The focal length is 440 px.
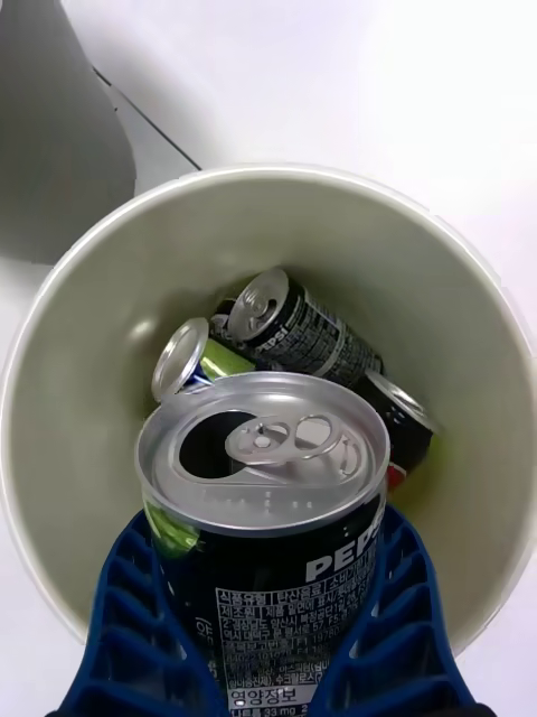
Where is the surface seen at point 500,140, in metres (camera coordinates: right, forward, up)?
(0.208, 0.382, 0.195)

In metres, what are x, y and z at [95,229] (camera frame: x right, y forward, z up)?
(-0.064, 0.168, 0.051)

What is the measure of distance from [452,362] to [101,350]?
0.177m

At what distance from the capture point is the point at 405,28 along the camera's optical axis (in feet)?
1.281

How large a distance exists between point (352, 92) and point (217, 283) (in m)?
0.250

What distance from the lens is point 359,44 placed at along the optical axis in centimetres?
39.1

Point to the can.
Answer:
(263, 483)

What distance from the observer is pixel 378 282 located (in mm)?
230

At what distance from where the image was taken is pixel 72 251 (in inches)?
6.56

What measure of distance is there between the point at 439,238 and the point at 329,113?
28.1 cm

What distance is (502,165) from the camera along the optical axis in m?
0.381

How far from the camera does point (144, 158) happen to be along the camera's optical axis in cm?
39.4

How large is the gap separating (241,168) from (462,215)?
0.284 m

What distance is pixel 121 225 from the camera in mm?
170

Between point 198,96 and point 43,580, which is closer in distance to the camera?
point 43,580

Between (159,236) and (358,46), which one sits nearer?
(159,236)

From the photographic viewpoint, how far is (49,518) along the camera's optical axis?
0.181 m

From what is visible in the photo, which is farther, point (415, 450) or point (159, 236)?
point (415, 450)
